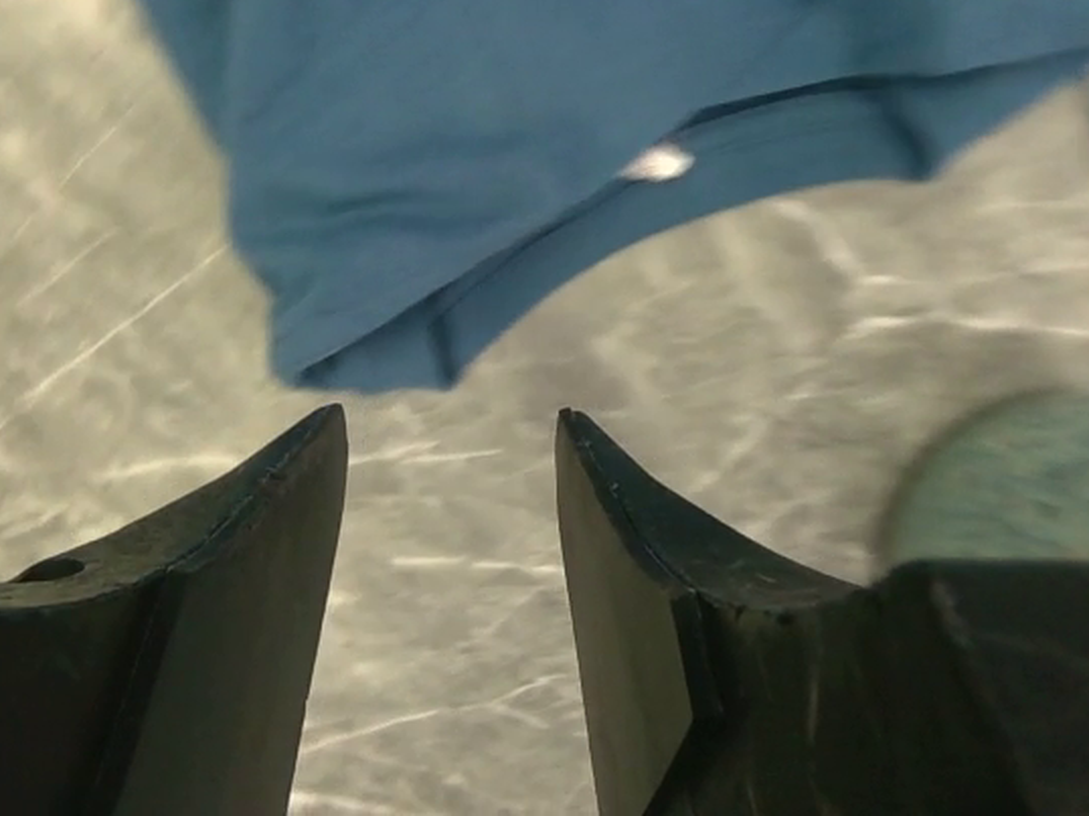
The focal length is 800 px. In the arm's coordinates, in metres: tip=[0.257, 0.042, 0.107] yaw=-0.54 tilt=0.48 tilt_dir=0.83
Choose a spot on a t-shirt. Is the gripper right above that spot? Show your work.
T-shirt: pixel (434, 45)
Where the gripper would land: (427, 260)
Offset right in the image ≈ 0.003 m
Offset up in the image ≈ 0.061 m
Image right, in the arm's axes = (cos(yaw), sin(yaw)) = (cos(-0.54), sin(-0.54)) = (0.858, -0.514)
Image up, in the arm's axes = (-sin(yaw), cos(yaw)) = (0.514, 0.858)
Move = offset right · image right + offset up · image up = 0.003 · (0.858, -0.514) + 0.061 · (0.514, 0.858) = (0.034, 0.051) m
Target = tip + move = (0.257, 0.042) + (0.034, 0.051) = (0.291, 0.093) m
Distance to move = √(0.034² + 0.051²) = 0.061 m
Lined up (within 0.02 m)? 0.061 ≥ 0.02, so no
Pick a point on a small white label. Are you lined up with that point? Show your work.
Small white label: pixel (664, 162)
Where the gripper would land: (427, 260)
Offset right in the image ≈ 0.070 m
Offset up in the image ≈ 0.028 m
Image right, in the arm's axes = (cos(yaw), sin(yaw)) = (cos(-0.54), sin(-0.54)) = (0.858, -0.514)
Image up, in the arm's axes = (-sin(yaw), cos(yaw)) = (0.514, 0.858)
Move = offset right · image right + offset up · image up = 0.070 · (0.858, -0.514) + 0.028 · (0.514, 0.858) = (0.074, -0.012) m
Target = tip + move = (0.257, 0.042) + (0.074, -0.012) = (0.331, 0.030) m
Distance to move = √(0.074² + (-0.012)²) = 0.075 m
Lined up (within 0.02 m)? 0.075 ≥ 0.02, so no
